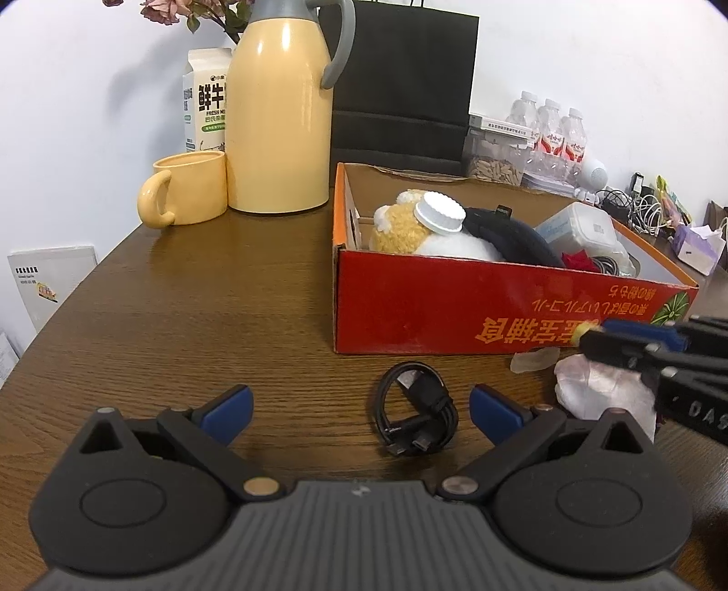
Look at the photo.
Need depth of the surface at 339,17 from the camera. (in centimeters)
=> 38.8 centimeters from the camera.
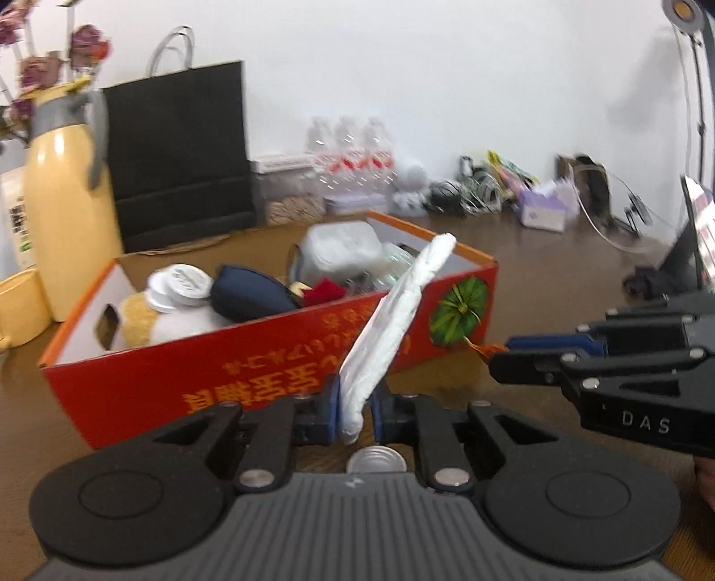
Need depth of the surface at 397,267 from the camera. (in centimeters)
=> 29.4 centimeters from the camera.
